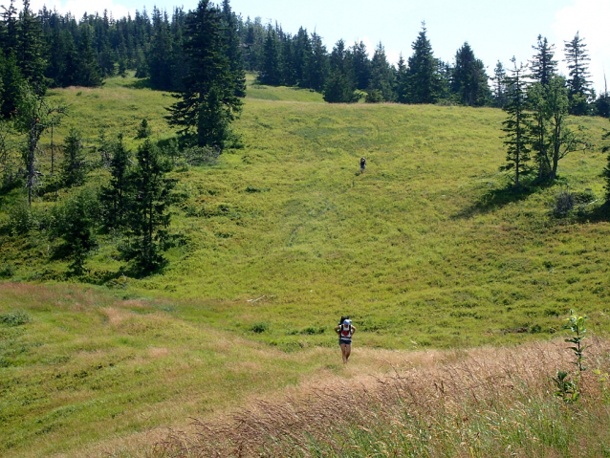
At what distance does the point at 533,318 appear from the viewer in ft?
69.3

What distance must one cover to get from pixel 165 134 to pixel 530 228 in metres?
49.5

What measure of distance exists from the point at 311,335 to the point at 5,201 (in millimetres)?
38849

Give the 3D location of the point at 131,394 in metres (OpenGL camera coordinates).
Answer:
(-5.71, -5.44, -15.05)

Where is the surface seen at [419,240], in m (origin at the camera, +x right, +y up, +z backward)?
(9.03, -0.91, -36.19)

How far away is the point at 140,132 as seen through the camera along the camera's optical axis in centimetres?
5878

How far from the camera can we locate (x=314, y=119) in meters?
74.2

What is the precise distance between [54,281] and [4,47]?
6607cm

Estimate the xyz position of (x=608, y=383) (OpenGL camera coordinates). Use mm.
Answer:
(3682, -1879, -5551)

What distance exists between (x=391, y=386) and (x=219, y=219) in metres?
38.4

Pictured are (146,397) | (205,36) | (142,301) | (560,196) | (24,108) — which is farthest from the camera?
(205,36)

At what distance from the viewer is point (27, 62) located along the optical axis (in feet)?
238

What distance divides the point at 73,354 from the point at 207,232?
22.4m

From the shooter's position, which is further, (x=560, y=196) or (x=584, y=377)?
(x=560, y=196)

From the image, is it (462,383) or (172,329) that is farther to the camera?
(172,329)

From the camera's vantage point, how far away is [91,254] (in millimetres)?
37031

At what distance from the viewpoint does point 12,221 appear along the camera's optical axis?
41.1 meters

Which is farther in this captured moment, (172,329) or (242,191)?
(242,191)

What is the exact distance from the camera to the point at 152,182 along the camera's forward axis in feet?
115

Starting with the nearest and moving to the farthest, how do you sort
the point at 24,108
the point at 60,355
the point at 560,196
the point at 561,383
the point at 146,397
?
the point at 561,383, the point at 146,397, the point at 60,355, the point at 560,196, the point at 24,108

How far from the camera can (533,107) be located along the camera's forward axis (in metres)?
41.8

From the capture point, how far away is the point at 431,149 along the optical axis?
58.6 meters

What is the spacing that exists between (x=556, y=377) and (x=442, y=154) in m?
53.4
